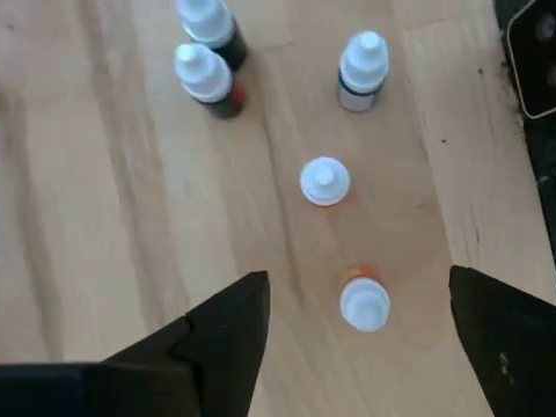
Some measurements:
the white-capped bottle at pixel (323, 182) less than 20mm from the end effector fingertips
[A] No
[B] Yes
A
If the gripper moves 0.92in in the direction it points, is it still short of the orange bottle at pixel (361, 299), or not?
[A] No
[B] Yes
A
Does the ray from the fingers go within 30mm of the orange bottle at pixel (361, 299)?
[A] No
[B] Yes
B
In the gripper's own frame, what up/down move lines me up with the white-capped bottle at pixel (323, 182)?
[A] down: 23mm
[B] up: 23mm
B
